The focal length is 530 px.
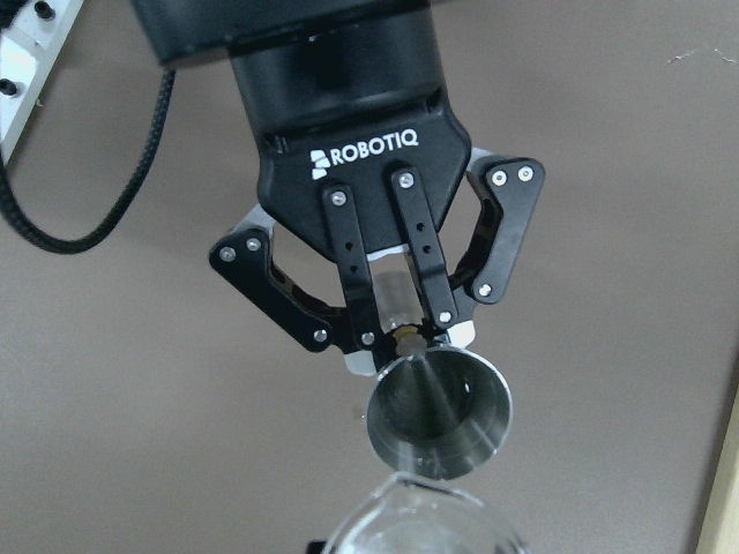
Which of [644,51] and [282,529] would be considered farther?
[644,51]

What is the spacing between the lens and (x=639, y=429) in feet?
1.34

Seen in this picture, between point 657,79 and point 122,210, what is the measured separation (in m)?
0.42

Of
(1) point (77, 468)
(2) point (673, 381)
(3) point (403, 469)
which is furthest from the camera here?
(2) point (673, 381)

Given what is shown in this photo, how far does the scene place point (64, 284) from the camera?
37.2cm

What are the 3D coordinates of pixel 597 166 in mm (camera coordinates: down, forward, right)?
(-86, 424, 180)

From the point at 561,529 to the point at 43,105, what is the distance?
487 millimetres

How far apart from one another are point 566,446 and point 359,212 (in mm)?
300

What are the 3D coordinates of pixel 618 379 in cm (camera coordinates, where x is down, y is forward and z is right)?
(8.0, 41.0, 19.0)

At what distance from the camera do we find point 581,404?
1.330 feet

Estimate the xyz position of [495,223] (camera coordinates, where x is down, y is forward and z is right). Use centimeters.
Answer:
(-1.9, 19.9, 4.7)

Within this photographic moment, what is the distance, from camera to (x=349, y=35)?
15.9cm

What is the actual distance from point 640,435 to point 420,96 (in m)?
0.35

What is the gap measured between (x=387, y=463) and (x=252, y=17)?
13.3cm

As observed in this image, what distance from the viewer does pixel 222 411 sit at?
14.83 inches

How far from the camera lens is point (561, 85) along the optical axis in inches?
16.79

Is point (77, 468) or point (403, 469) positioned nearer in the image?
point (403, 469)

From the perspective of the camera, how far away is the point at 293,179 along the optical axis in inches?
7.23

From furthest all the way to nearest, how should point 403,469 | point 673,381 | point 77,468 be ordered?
point 673,381 > point 77,468 > point 403,469

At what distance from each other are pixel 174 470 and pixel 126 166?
0.713 feet

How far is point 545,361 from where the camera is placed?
40.5 cm

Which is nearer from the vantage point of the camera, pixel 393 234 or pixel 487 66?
pixel 393 234

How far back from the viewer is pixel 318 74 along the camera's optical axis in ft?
0.53
